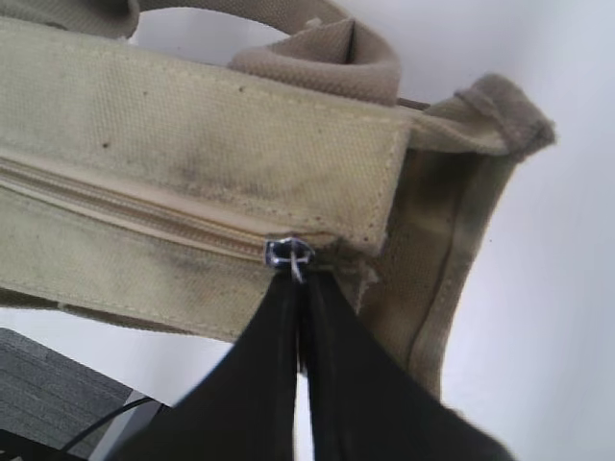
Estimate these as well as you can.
Judging by eye, pixel 536,55 is 26.9 centimeters from the camera.
In this image, the depth of the slider at 290,254 is roughly 11.6 centimeters.
From the slider at 290,254 to pixel 285,398 it is 4.8 centimeters.
The estimated depth of pixel 411,81 from the camera is 29.0 centimeters.
